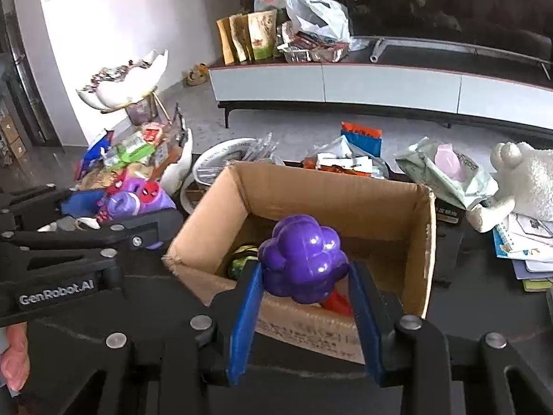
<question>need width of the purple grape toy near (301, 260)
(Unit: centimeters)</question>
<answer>It's about 3.4 centimeters across.</answer>
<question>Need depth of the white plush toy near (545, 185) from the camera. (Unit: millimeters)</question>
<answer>Around 317 millimeters.</answer>
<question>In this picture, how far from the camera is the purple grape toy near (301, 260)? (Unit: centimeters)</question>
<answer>11.3 centimeters or so.</answer>
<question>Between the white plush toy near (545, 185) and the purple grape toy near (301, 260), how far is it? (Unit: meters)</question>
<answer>roughly 0.409 meters</answer>
